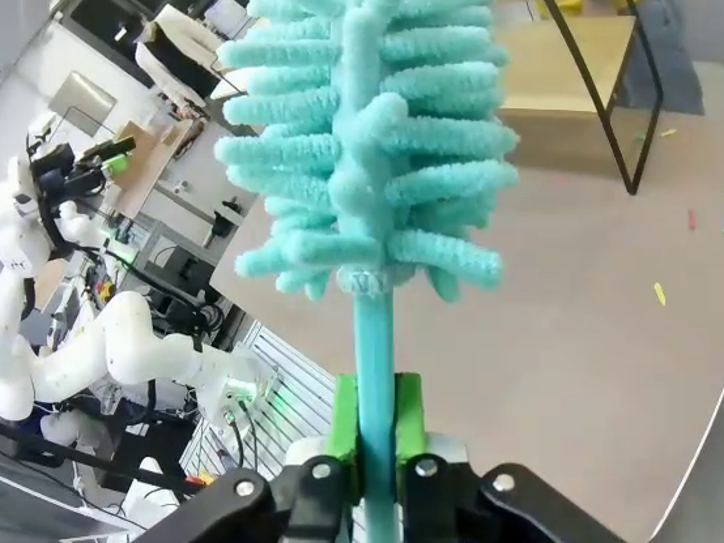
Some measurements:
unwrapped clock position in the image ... No unwrapped clock in this image.
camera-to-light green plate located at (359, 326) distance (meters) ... Light green plate not visible.
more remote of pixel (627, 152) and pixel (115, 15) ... pixel (115, 15)
